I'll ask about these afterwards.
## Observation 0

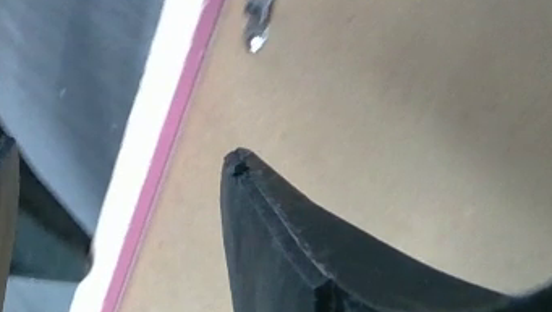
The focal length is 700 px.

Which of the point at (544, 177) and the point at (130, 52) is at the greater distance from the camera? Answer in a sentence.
As for the point at (544, 177) and the point at (130, 52), the farther away is the point at (130, 52).
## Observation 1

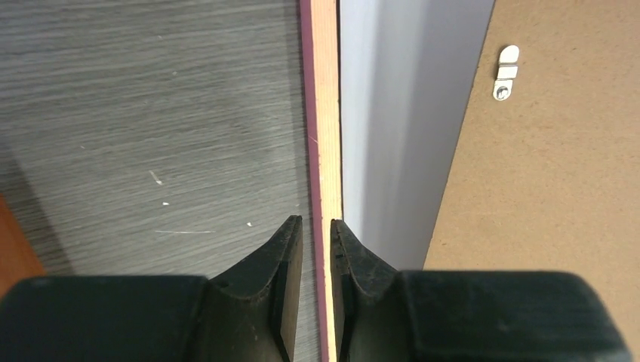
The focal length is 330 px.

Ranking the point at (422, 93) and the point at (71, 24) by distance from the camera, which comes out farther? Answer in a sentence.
Comparing the point at (71, 24) and the point at (422, 93), the more distant object is the point at (422, 93).
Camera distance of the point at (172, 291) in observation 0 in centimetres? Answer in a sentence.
From the lens, the point at (172, 291) in observation 0 is about 26.4 cm away.
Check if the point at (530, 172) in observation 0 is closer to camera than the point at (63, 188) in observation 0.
yes
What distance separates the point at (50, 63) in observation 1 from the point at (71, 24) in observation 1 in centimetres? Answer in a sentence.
The point at (50, 63) in observation 1 and the point at (71, 24) in observation 1 sit about 2.2 cm from each other.
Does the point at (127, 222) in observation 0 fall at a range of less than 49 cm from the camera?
yes
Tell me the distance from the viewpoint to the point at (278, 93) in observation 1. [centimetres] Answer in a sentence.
The camera is separated from the point at (278, 93) in observation 1 by 20.6 cm.
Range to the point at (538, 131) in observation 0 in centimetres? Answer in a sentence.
In camera coordinates, the point at (538, 131) in observation 0 has a depth of 16.6 cm.
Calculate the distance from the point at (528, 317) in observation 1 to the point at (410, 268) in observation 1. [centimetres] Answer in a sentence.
Measured point to point, the point at (528, 317) in observation 1 and the point at (410, 268) in observation 1 are 27.7 cm apart.
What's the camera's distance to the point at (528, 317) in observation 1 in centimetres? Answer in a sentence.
The distance between the camera and the point at (528, 317) in observation 1 comes out to 3.1 cm.
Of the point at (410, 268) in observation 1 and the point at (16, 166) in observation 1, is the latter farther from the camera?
no
